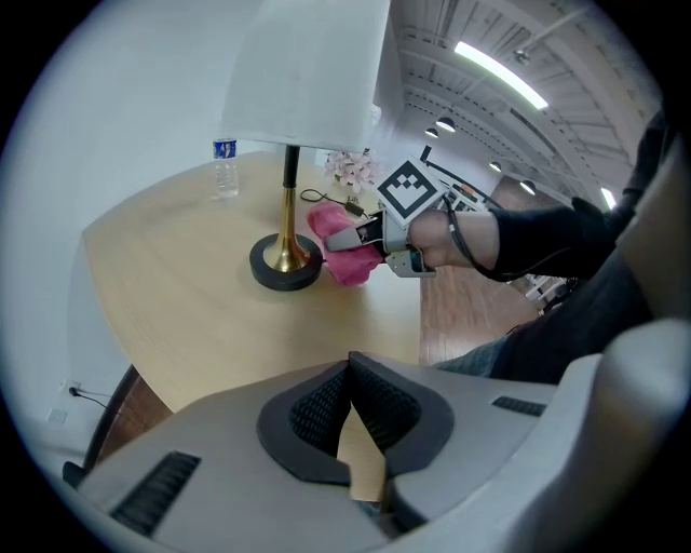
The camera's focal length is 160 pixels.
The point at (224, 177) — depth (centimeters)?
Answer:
34.8 centimeters
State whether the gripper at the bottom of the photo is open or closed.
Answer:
The gripper is slightly open, with its tips a little apart.
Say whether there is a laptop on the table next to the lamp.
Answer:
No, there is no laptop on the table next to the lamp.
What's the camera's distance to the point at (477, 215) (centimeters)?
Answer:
16.1 centimeters
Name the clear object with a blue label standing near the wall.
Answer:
a plastic water bottle
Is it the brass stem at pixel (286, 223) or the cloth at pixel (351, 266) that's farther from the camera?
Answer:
the cloth
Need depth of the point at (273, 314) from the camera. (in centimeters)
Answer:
22.6 centimeters
